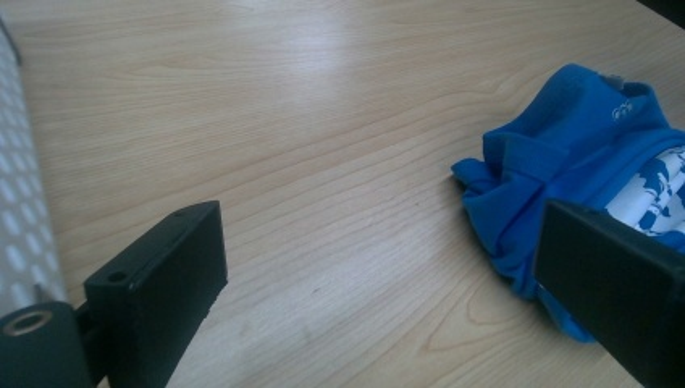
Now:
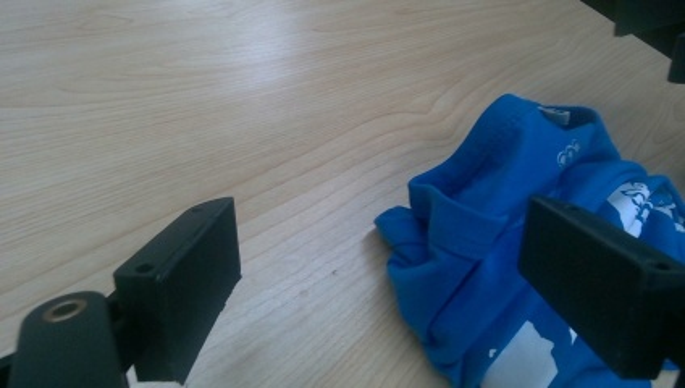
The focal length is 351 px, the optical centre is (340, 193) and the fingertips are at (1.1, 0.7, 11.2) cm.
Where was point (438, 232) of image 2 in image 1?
[512, 159]
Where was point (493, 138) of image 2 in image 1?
[558, 96]
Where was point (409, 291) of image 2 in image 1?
[483, 211]
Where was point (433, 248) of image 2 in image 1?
[507, 172]
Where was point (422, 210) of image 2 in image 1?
[494, 156]
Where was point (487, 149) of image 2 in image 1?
[552, 105]
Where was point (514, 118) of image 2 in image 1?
[577, 80]
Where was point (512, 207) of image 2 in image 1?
[573, 145]
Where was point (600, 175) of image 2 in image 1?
[650, 136]
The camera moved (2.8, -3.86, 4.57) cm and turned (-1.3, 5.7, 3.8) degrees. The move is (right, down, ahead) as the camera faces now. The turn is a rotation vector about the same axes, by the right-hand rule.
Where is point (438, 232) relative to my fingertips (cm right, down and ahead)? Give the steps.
Match in image 1: (512, 159)
Lens distortion: small
Corrected for the turn = (512, 159) rotated by (1.3, -5.7, -3.8) degrees = (468, 143)
Disparity in y = 143 - 232 = -89 px
Pixels from centre = 143 - 193 = -50 px
Depth = (focal length * move down - pixels from centre * move ahead) / disparity = (351 * (-3.86) - (-50) * 4.57) / (-89) = (-1354.86 - (-228.5)) / (-89) = -1126.36 / (-89) = 12.7 cm
Right of the camera = (x - centre x) * depth / focal length = (438 - 340) * 12.7 / 351 = 3.5 cm
Down from the camera = (y - centre y) * depth / focal length = (232 - 193) * 12.7 / 351 = 1.4 cm
Offset = (right, down, depth) - fingertips = (3.5, 1.4, 12.7) - (1.1, 0.7, 11.2) = (2.4, 0.7, 1.5) cm
Between the fingers? maybe
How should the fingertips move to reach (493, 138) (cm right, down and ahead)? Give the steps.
Match in image 1: (558, 96)
Lens distortion: small
Corrected for the turn = (558, 96) rotated by (1.3, -5.7, -3.8) degrees = (507, 80)
Disparity in y = 80 - 138 = -58 px
Pixels from centre = 80 - 193 = -113 px
Depth = (focal length * move down - pixels from centre * move ahead) / disparity = (351 * (-3.86) - (-113) * 4.57) / (-58) = (-1354.86 - (-516.41)) / (-58) = -838.45 / (-58) = 14.5 cm
Right of the camera = (x - centre x) * depth / focal length = (493 - 340) * 14.5 / 351 = 6.3 cm
Down from the camera = (y - centre y) * depth / focal length = (138 - 193) * 14.5 / 351 = -2.3 cm
Offset = (right, down, depth) - fingertips = (6.3, -2.3, 14.5) - (1.1, 0.7, 11.2) = (5.2, -3.0, 3.3) cm
Between the fingers? no
